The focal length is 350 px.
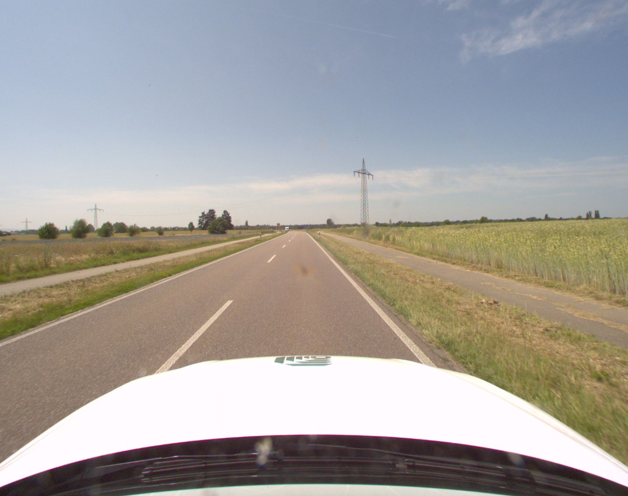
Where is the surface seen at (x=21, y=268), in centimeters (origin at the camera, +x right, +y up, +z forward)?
(-1274, -86, 1451)

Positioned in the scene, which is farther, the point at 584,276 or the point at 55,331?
the point at 584,276

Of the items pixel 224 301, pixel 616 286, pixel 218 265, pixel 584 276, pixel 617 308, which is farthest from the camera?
pixel 218 265

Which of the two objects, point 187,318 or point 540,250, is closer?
point 187,318

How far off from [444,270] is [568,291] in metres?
5.01

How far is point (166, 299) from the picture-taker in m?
7.69

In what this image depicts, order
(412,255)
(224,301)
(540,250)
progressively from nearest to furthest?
(224,301) → (540,250) → (412,255)

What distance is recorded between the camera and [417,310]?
5890mm

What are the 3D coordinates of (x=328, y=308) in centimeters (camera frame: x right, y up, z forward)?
(26, -111, 657)

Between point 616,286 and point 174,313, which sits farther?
point 616,286

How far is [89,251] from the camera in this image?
814 inches

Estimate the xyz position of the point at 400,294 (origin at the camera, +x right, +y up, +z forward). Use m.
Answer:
(1.79, -0.95, 7.37)

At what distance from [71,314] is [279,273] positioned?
623cm

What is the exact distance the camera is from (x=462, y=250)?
18.2m

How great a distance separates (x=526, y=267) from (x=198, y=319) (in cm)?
1196

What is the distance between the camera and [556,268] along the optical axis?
39.4ft

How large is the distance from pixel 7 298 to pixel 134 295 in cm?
376

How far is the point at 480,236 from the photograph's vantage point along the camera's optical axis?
17099 millimetres

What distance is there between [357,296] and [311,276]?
309 cm

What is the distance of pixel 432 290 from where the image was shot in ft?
29.5

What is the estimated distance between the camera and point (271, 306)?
6.74m

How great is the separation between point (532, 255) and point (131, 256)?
21.7m

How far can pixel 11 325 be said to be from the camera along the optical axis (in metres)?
5.70
